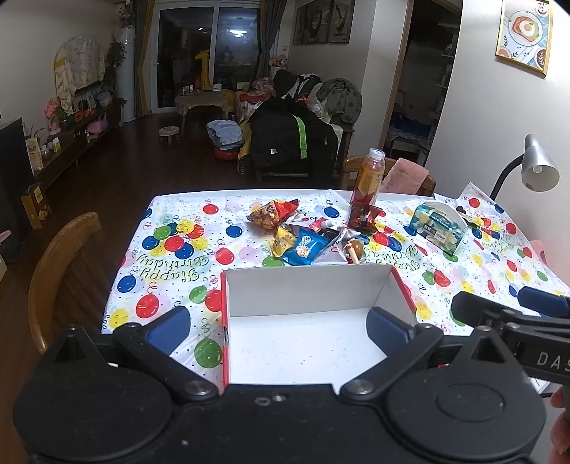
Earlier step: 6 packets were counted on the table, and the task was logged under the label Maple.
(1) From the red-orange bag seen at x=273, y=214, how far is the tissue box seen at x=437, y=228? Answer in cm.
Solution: 44.7 cm
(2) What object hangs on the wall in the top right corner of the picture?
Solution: A framed food picture
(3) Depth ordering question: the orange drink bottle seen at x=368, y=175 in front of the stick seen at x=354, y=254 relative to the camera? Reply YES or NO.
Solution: NO
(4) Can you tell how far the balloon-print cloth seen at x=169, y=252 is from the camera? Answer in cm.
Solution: 53.7 cm
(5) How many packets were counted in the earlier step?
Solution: 6 packets
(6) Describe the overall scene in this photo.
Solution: A table with a colourful polka-dot cover stands in a home, holding an open white box, a bottle and a group of small packets. The black gripper fills the bottom of the view. Behind the table are a dark floor, a chair piled with bags and clothes, and a glass door.
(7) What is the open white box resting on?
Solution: A table with a polka-dot cover
